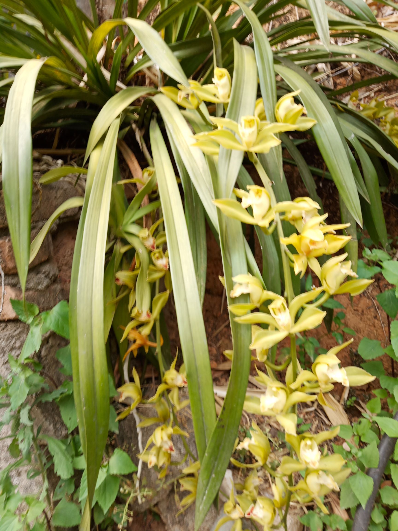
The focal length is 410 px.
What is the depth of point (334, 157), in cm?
44.5
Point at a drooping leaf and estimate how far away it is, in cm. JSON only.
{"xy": [232, 269], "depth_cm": 37.0}
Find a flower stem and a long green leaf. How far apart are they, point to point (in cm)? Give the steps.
Flower stem: pixel (278, 225), depth ≈ 36.2 cm
Long green leaf: pixel (187, 296), depth ≈ 38.0 cm
Offset across the image ≈ 10.4 cm
Depth offset = 38.0 - 36.2 = 1.8 cm
Distance = sqrt(offset across the image^2 + depth offset^2) = sqrt(10.4^2 + 1.8^2) = 10.6 cm
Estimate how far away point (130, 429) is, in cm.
61.8
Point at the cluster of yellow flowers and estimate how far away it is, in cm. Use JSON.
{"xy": [163, 417], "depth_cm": 49.7}
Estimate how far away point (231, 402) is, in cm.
34.6
